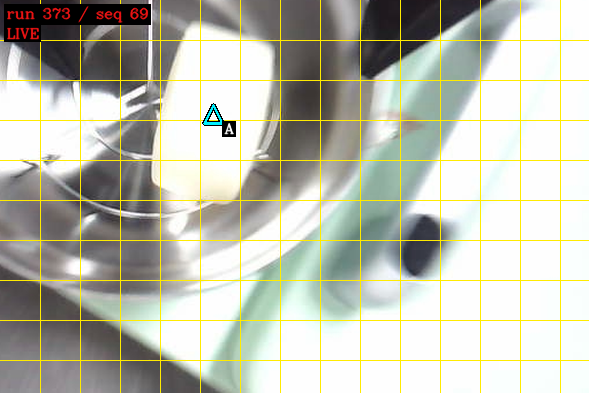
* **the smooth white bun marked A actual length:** 63 mm
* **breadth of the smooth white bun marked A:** 37 mm
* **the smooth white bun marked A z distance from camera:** 176 mm
